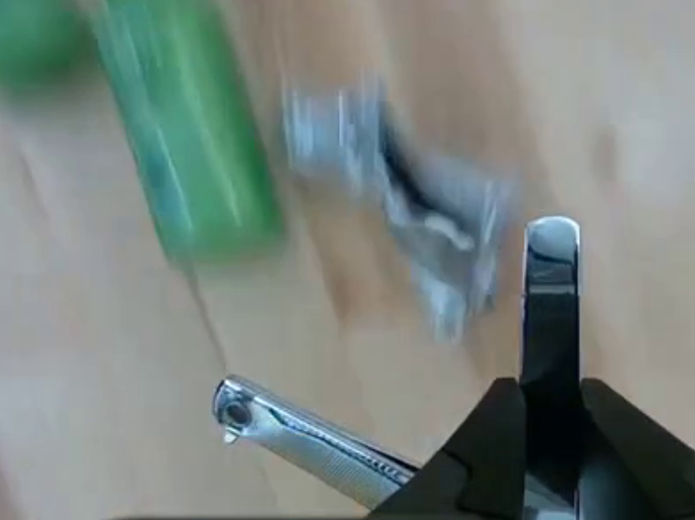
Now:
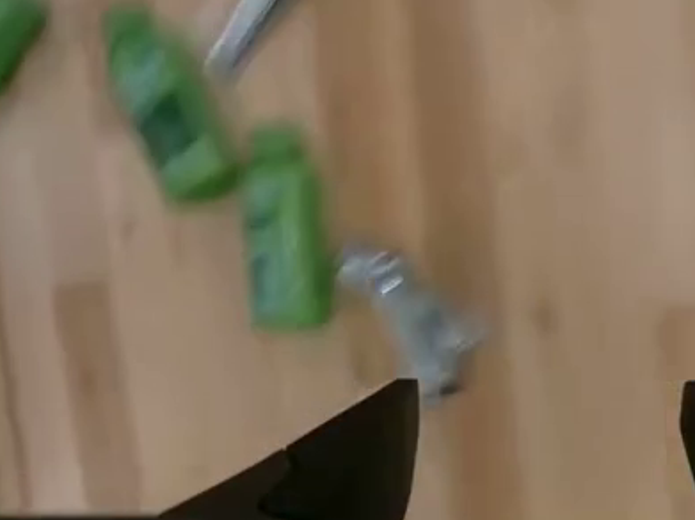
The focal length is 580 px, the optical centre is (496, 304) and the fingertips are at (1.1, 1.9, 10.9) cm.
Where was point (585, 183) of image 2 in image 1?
out of view
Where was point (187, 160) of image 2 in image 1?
out of view
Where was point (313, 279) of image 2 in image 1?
[247, 162]
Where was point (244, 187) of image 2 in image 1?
[103, 49]
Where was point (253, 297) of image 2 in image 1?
[157, 217]
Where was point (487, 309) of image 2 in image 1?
[516, 164]
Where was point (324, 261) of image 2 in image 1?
[253, 137]
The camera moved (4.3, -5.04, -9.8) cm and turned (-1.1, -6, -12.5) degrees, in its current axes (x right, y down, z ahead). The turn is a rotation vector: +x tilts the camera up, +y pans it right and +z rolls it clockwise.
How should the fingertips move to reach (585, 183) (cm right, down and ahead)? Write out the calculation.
Same point in image 1: out of view, so can't triangulate
Estimated depth ≈ 27.3 cm
Right of the camera = (x - centre x) · depth / focal length = (585 - 496) · 27.3 / 580 = 4.2 cm
Down from the camera = (y - centre y) · depth / focal length = (183 - 304) · 27.3 / 580 = -5.7 cm
Offset = (right, down, depth) - fingertips = (4.2, -5.7, 27.3) - (1.1, 1.9, 10.9) = (3.1, -7.6, 16.4) cm
Between the fingers? no
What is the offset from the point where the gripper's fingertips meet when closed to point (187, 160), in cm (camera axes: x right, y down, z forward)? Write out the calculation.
Same point in image 1: out of view, so can't triangulate
Estimated depth ≈ 27.8 cm
Right of the camera ≈ -15.0 cm
Down from the camera ≈ -7.0 cm
Offset = (right, down, depth) - fingertips = (-15.0, -7.0, 27.8) - (1.1, 1.9, 10.9) = (-16.1, -8.9, 16.9) cm
Between the fingers? no
